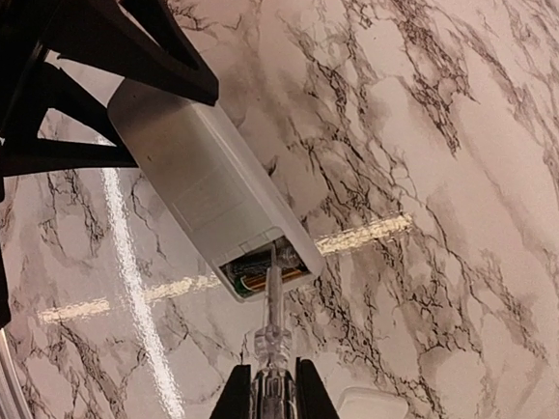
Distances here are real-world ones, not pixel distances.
Kindly provide the distance between the spot at pixel (295, 133) and the spot at pixel (159, 295). Tell me briefly. I get 5.6 inches.
How far is it from the spot at pixel (7, 228) over to the spot at pixel (57, 403)? Tell me briefly. My estimate is 5.8 inches.
depth of the spot at pixel (7, 228)
Tell me briefly. Around 8.1 inches.
Estimate depth: the spot at pixel (295, 133). Tell me briefly. Estimated at 8.7 inches.
